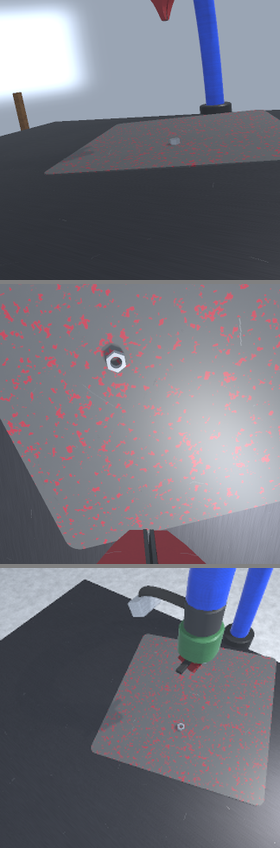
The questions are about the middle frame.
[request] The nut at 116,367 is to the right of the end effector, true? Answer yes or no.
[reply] No.
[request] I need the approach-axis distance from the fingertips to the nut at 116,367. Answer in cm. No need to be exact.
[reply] 20 cm along the approach axis.
